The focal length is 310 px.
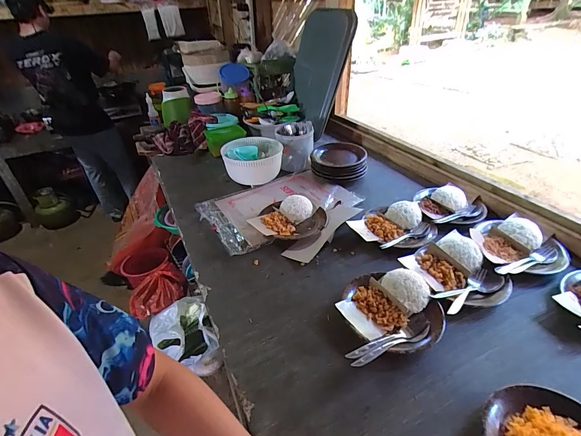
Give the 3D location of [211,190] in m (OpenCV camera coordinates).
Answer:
(-0.266, -0.095, 1.058)

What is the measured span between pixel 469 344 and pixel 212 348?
1.079 m

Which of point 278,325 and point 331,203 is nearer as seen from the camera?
point 278,325

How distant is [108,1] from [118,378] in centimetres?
269.1

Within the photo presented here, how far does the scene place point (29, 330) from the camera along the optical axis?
0.238 metres

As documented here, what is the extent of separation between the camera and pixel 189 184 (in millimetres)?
1091

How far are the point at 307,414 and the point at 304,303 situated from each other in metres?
0.216

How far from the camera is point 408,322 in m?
0.593

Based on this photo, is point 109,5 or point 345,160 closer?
point 345,160

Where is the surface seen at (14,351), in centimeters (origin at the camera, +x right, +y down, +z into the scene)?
(-19.6, 9.5, 22.2)

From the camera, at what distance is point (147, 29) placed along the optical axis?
2355mm

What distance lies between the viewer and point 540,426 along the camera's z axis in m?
0.437

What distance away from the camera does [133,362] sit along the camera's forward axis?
0.371m

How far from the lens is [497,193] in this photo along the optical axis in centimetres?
88.1

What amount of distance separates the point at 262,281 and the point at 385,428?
36.7 cm

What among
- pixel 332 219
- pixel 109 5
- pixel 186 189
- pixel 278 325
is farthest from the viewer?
pixel 109 5

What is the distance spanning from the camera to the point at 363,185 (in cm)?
105.8

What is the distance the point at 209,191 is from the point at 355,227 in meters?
0.514

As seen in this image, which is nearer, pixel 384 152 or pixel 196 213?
pixel 196 213

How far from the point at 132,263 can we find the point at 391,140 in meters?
1.708

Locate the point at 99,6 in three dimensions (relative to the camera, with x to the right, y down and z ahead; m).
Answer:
(-1.353, -1.500, 2.214)

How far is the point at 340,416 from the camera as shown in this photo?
1.572 ft

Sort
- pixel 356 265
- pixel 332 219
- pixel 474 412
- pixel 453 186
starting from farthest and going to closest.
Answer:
pixel 453 186, pixel 332 219, pixel 356 265, pixel 474 412
